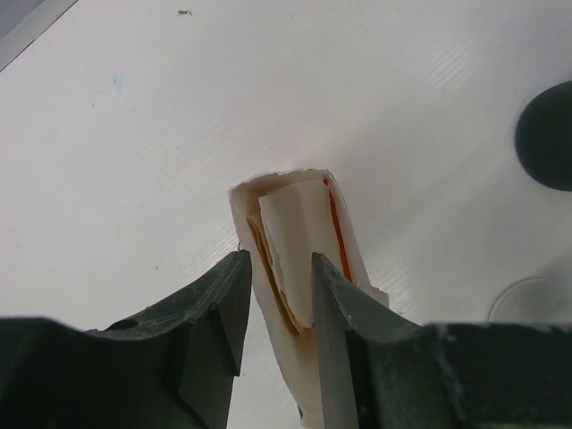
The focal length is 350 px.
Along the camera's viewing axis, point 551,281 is 11.9 inches out.
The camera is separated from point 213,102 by 12.1 inches.
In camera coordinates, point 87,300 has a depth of 12.7 inches.
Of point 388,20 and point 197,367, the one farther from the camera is point 388,20.
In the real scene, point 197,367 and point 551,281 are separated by 13.4 inches, point to point.
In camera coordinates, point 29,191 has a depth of 12.6 inches.
